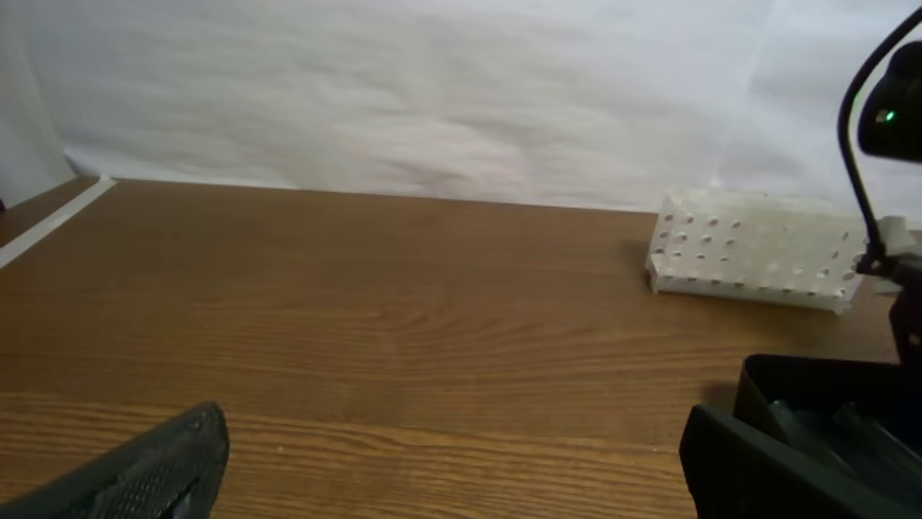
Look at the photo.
Q: The white perforated plastic rack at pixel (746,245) sits on which side of the fingers, left or right?
A: right
Q: How far ahead of the fingertips is the white perforated plastic rack, measured along the gripper's pointing direction?
A: 34.3cm
